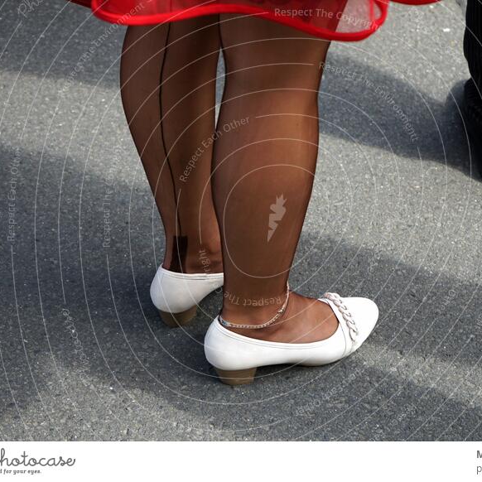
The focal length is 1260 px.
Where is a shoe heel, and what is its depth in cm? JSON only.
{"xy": [236, 376], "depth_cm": 166.6}
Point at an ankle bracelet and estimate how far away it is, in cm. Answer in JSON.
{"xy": [262, 325], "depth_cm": 162.6}
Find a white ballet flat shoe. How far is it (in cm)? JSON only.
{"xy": [272, 353], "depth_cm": 165.4}
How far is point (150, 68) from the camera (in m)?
1.565
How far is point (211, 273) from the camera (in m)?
1.741
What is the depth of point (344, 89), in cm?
222.2
